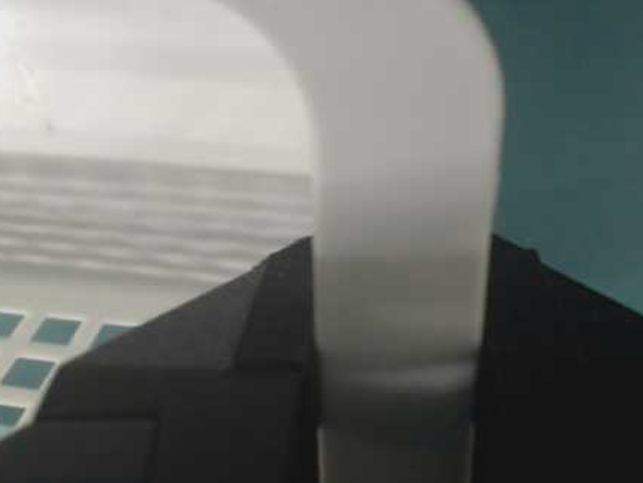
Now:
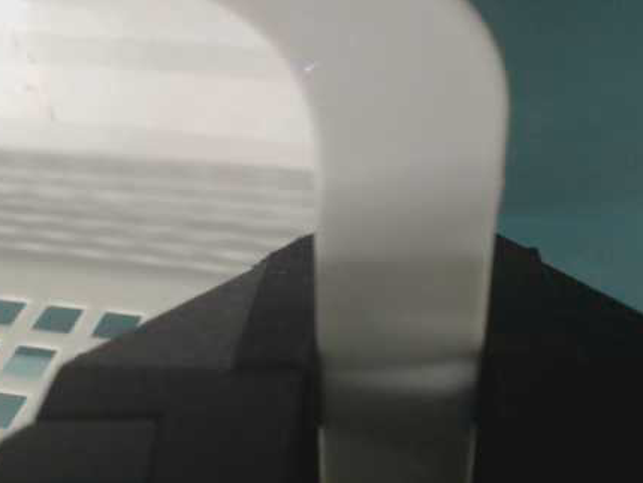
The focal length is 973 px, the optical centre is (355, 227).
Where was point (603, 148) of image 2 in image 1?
[585, 228]
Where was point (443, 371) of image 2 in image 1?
moved
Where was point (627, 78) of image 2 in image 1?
[610, 154]
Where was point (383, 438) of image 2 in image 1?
moved
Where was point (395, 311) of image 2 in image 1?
moved
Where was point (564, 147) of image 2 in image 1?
[543, 226]
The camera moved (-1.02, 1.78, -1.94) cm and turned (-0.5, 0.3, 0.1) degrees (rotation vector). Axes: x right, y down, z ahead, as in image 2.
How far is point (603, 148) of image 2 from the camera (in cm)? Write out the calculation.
Match in image 1: (585, 228)
Lens distortion: small
With the camera's turn undone = (585, 228) rotated by (0.5, -0.3, -0.1) degrees = (580, 219)
Shift in y = 219 − 148 = 71 px
Pixels from centre = 219 − 227 = -8 px
Depth = (focal length × move down − pixels from centre × move ahead) ÷ shift = (973 × 1.78 − (-8) × (-1.94)) ÷ 71 = (1731.94 − 15.52) ÷ 71 = 1716.42 ÷ 71 = 24.2 cm
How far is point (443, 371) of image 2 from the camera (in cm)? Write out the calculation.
Match in image 1: it moved, so can't triangulate
Depth ≈ 10.8 cm
